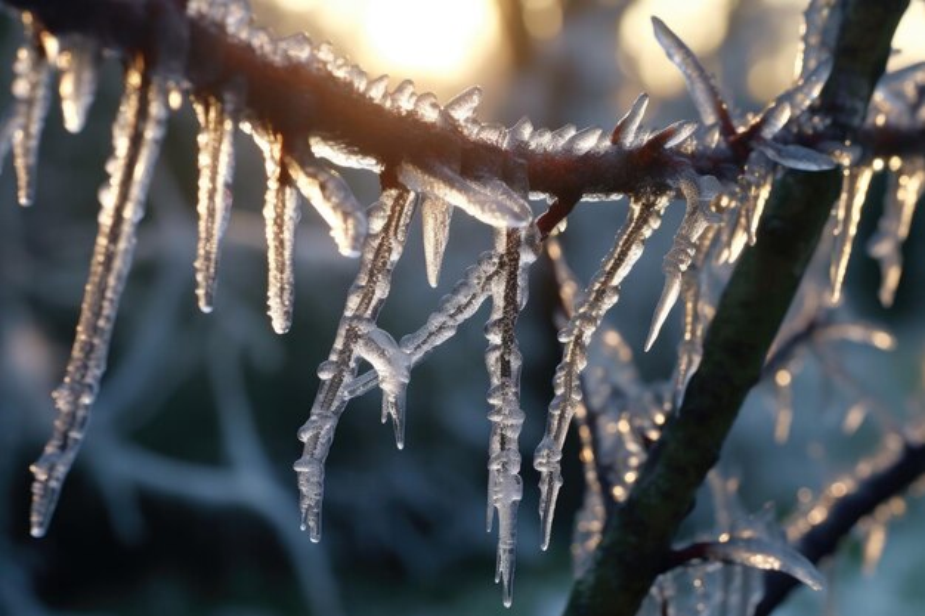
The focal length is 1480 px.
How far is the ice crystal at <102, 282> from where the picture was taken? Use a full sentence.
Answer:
The estimated depth of the ice crystal at <102, 282> from the camera is 30.0 centimeters.
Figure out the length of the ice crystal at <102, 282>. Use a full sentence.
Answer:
At its longest, the ice crystal at <102, 282> measures roughly 9.5 centimeters.
